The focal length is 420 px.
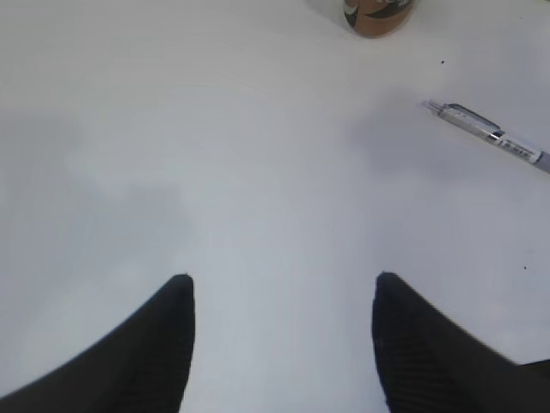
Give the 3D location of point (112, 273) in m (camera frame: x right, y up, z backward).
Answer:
(-0.138, -0.068, -0.357)

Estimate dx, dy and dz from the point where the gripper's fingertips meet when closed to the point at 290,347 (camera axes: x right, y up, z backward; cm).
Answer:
(0.9, -9.0, -21.5)

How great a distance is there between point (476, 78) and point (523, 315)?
192 millimetres

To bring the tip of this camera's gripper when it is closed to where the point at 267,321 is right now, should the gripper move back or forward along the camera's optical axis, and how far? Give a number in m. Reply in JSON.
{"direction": "forward", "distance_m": 0.220}

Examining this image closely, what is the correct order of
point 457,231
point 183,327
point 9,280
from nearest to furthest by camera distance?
1. point 183,327
2. point 457,231
3. point 9,280

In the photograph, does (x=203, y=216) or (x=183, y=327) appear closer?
(x=183, y=327)

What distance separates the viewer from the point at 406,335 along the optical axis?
9.4 cm

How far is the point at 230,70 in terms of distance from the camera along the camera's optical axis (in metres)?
0.375

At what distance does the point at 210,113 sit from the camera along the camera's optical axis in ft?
1.214

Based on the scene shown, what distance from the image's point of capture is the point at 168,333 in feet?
0.307

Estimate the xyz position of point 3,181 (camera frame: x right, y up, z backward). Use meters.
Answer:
(-0.242, 0.009, -0.378)

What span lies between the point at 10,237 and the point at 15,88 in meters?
0.136

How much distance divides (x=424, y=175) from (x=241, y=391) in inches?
8.87

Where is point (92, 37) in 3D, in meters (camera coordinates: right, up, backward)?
(-0.168, 0.142, -0.391)

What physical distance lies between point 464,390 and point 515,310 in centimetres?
30.6

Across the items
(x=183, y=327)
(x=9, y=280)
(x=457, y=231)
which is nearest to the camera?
(x=183, y=327)

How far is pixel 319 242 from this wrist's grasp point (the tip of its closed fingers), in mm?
228

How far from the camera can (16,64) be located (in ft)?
1.291

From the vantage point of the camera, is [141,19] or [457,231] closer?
[457,231]

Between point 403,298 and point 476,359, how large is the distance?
0.025m

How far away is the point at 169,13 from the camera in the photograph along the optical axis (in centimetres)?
38.8

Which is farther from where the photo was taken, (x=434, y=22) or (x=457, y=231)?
(x=434, y=22)

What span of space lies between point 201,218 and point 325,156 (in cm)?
11.7

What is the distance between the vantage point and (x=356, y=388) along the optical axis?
32.8cm

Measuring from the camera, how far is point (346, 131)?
358 mm

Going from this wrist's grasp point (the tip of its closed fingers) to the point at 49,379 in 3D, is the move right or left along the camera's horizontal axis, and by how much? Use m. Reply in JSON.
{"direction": "left", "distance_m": 0.039}

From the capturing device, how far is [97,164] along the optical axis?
0.372 m
